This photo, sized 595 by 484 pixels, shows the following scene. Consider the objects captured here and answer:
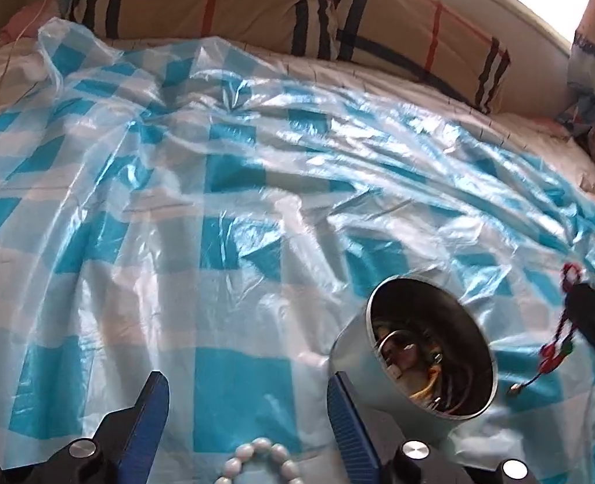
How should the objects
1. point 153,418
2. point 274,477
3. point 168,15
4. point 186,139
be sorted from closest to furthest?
1. point 153,418
2. point 274,477
3. point 186,139
4. point 168,15

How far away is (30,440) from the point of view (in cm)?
11.7

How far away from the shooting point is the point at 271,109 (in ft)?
1.72

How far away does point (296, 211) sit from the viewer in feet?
0.98

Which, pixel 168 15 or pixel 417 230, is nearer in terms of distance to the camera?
pixel 417 230

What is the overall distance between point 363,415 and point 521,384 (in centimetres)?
20.7

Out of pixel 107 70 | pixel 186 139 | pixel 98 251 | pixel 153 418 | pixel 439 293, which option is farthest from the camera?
pixel 107 70

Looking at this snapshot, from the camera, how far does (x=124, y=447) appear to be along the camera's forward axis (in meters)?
0.07

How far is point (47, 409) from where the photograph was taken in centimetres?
13.1

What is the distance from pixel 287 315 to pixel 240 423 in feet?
0.26

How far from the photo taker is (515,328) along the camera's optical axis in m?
0.26

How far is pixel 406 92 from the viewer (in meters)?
0.73

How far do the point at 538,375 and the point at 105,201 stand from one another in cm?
35.7

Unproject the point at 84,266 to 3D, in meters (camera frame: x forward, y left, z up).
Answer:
(0.192, 0.130, -0.012)

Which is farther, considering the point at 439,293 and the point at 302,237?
the point at 302,237

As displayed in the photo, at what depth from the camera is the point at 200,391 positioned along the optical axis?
0.16 m

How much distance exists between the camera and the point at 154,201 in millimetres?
268

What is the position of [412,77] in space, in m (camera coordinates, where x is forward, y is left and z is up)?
(0.835, -0.309, 0.432)

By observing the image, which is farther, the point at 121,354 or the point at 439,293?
the point at 439,293

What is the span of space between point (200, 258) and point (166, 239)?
0.03m

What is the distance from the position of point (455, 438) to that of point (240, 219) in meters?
0.22

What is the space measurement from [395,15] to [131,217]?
86.7 centimetres

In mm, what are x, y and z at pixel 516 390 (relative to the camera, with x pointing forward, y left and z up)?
(215, -169, -101)
